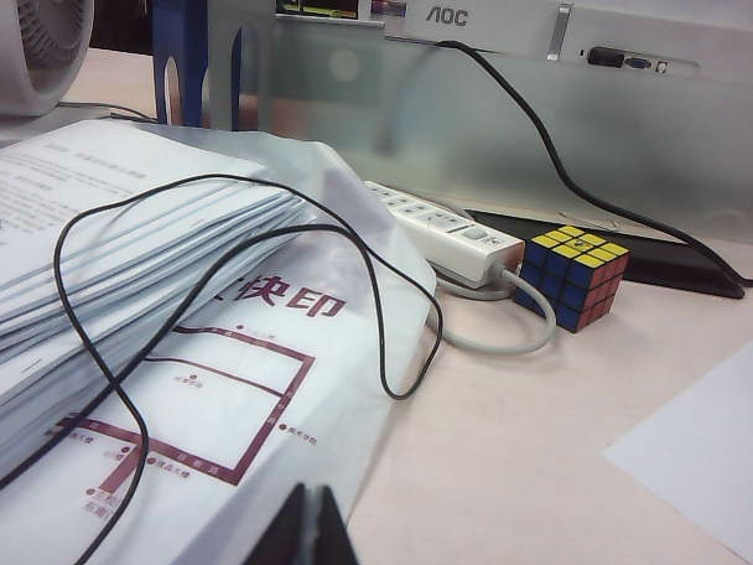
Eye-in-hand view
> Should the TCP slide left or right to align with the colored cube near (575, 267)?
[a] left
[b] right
[b] right
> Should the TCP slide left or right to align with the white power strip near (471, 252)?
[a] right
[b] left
[a] right
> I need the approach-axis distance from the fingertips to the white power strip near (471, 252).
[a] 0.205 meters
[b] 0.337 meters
[b] 0.337 meters
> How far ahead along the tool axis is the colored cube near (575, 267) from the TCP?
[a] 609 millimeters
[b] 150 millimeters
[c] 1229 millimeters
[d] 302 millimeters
[d] 302 millimeters
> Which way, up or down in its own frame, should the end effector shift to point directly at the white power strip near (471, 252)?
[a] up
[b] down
[b] down
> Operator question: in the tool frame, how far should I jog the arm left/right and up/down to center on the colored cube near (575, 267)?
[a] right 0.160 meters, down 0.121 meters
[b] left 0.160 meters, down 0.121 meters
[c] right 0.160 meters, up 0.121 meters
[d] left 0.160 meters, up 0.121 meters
[a] right 0.160 meters, down 0.121 meters
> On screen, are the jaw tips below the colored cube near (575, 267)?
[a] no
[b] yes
[b] yes
